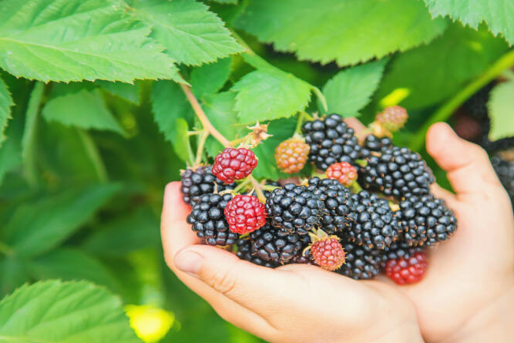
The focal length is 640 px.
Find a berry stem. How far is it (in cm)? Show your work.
Position in the image: (203, 116)
Opposite edges: (180, 84), (225, 146)
Apparent size = √((225 − 180)² + (146 − 84)²) = 77 px
Physical size ≈ 2.4 cm
Distance = focal length × physical size / apparent size = 640 × 2.4 / 77 = 19.9 cm
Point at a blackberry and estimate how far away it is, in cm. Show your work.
Position in the image: (396, 173)
Opposite edges: (358, 169), (434, 176)
Apparent size = √((434 − 358)² + (176 − 169)²) = 76 px
Physical size ≈ 2.5 cm
Distance = focal length × physical size / apparent size = 640 × 2.5 / 76 = 21.1 cm
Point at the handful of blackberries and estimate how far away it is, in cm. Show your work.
Position in the image: (324, 203)
Opposite edges: (183, 194), (454, 215)
Apparent size = √((454 − 183)² + (215 − 194)²) = 272 px
Physical size ≈ 8.4 cm
Distance = focal length × physical size / apparent size = 640 × 8.4 / 272 = 19.8 cm
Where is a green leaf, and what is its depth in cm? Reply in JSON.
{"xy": [69, 342], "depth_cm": 19.9}
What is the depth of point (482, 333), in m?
0.242
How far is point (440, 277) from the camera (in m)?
0.235
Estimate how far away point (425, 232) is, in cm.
20.8
